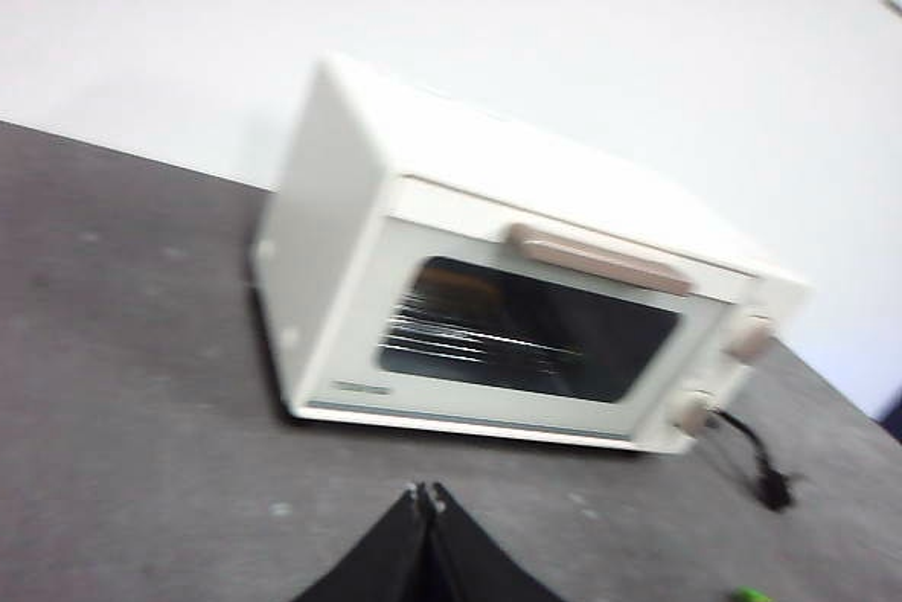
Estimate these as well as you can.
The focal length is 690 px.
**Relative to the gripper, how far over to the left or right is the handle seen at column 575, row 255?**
It comes to 8.5 cm right.

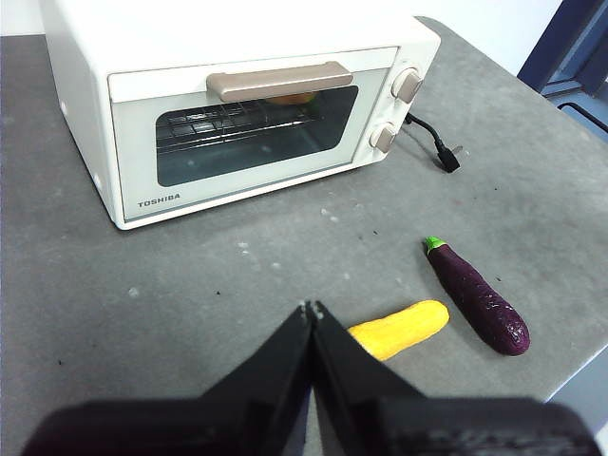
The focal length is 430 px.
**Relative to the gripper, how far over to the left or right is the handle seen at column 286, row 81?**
It comes to 2.2 cm left.

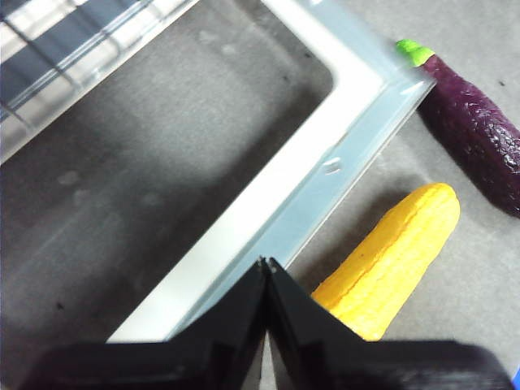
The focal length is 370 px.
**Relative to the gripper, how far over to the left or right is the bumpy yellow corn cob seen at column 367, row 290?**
It comes to 5.4 cm right.

